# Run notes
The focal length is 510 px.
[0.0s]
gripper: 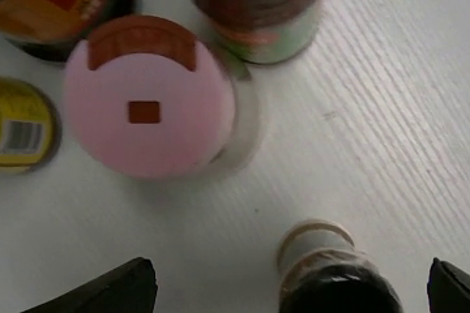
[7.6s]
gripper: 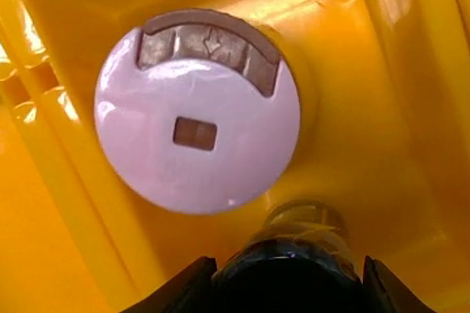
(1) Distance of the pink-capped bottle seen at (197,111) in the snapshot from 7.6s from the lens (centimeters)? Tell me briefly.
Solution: Maybe 11.4cm.
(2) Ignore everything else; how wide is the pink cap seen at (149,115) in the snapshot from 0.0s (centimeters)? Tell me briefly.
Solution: Around 4.8cm, I'd say.
